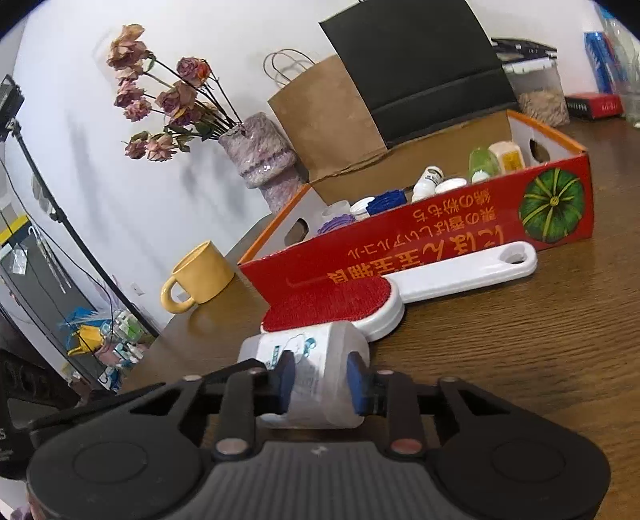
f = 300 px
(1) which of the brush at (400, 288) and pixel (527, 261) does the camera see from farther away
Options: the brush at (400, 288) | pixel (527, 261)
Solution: the brush at (400, 288)
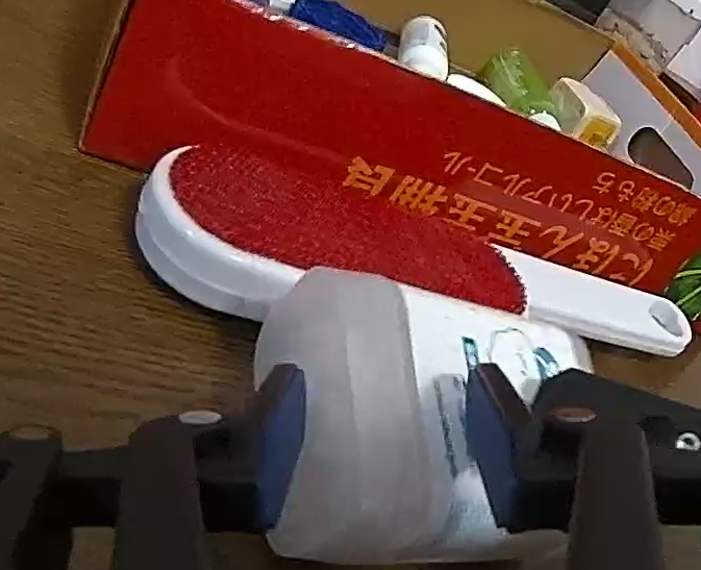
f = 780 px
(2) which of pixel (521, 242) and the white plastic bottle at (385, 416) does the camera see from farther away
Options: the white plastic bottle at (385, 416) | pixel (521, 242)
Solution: pixel (521, 242)
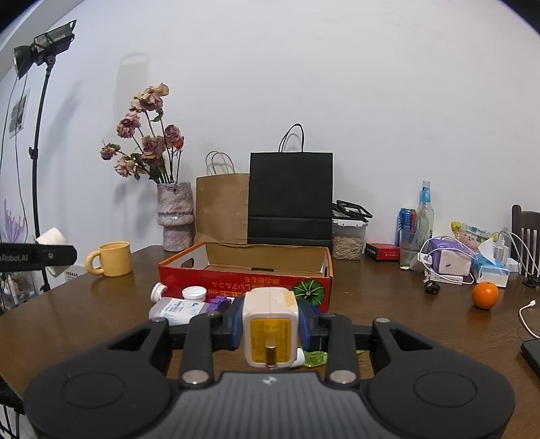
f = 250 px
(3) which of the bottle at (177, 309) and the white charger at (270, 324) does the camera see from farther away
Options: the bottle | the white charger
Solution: the bottle
